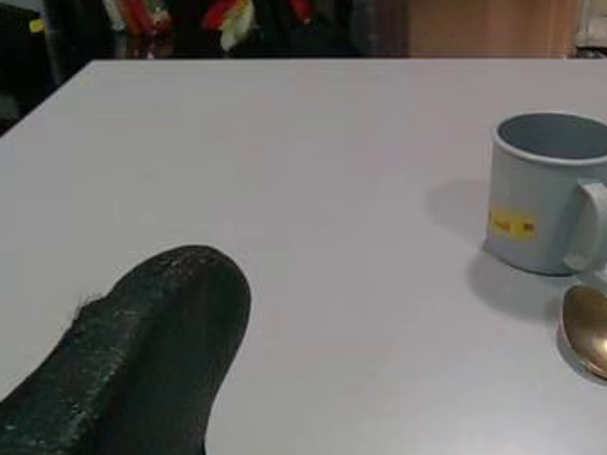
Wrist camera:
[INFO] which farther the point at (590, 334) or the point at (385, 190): The point at (385, 190).
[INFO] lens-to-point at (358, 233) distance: 18.5 inches.
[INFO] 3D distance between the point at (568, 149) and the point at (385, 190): 5.6 inches.
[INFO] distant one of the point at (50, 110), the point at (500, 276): The point at (50, 110).
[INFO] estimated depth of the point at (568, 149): 17.2 inches.
